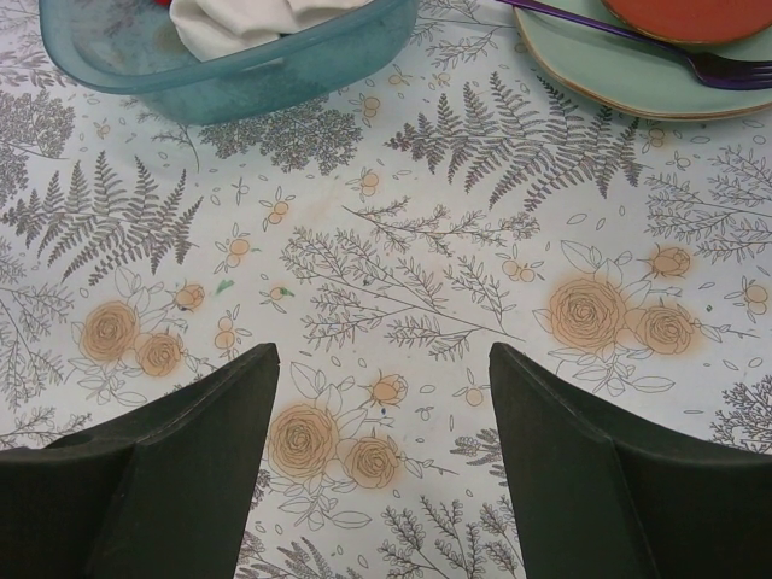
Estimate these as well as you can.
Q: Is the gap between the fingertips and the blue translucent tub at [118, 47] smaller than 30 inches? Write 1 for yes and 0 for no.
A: 1
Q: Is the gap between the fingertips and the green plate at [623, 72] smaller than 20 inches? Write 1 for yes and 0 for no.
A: 1
